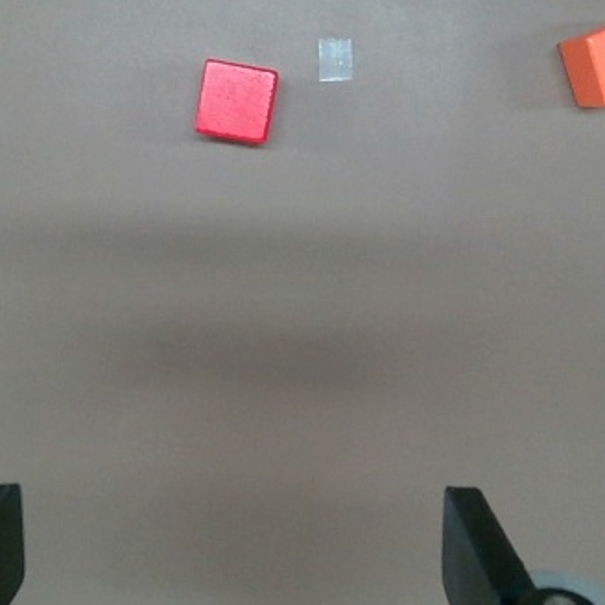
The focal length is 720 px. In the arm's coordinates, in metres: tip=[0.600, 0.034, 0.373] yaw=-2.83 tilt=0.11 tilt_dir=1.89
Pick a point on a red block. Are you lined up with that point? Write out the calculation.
Red block: pixel (235, 106)
Going straight down, the gripper lands at: (266, 216)
Offset right in the image ≈ -0.019 m
Offset up in the image ≈ 0.084 m
Image right, in the arm's axes = (cos(yaw), sin(yaw)) = (cos(-2.83), sin(-2.83)) = (-0.952, -0.307)
Image up, in the arm's axes = (-sin(yaw), cos(yaw)) = (0.307, -0.952)
Move = offset right × image right + offset up × image up = -0.019 × (-0.952, -0.307) + 0.084 × (0.307, -0.952) = (0.044, -0.074) m
Goal = tip + move = (0.600, 0.034) + (0.044, -0.074) = (0.644, -0.040) m
Distance to move = √(0.044² + (-0.074)²) = 0.086 m
Lined up (within 0.02 m)? 0.086 ≥ 0.02, so no
